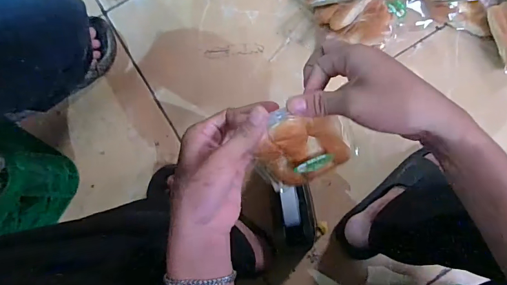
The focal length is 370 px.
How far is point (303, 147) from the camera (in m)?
0.38
